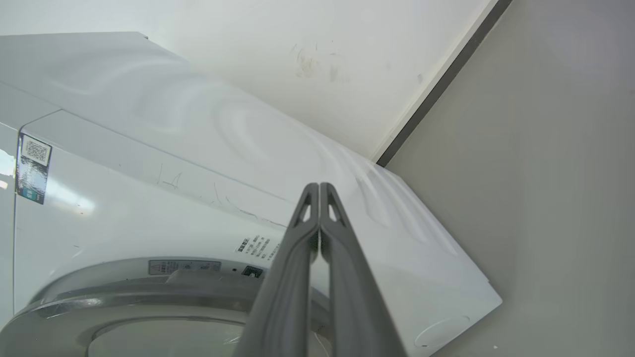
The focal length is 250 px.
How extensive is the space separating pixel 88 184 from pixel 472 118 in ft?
2.783

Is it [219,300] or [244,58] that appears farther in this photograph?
[244,58]

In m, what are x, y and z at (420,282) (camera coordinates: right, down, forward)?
(0.152, 0.155, 0.346)

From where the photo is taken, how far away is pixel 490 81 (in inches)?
27.61

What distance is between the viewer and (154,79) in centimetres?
37.1

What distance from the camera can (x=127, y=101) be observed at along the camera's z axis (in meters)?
0.282

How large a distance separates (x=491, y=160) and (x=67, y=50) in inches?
32.99

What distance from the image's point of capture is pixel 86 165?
194 millimetres

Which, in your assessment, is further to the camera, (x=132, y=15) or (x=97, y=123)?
(x=132, y=15)

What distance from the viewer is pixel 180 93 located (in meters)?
0.377

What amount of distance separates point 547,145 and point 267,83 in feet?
2.363

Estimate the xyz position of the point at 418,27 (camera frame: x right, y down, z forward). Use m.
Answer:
(0.308, -0.436, 0.711)

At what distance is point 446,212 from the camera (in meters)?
0.669

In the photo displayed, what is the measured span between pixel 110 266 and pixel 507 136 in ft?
2.630

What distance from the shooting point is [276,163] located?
357mm

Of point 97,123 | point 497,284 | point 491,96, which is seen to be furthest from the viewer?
point 491,96

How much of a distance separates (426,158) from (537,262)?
1.392ft

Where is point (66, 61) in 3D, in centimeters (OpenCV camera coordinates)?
(-29.6, -13.5, 27.8)

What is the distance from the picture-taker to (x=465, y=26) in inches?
28.51

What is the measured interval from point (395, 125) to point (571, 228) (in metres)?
0.551

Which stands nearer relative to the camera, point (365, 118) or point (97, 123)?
point (97, 123)

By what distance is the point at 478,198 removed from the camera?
0.604m

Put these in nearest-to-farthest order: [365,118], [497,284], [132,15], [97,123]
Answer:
[97,123]
[497,284]
[132,15]
[365,118]
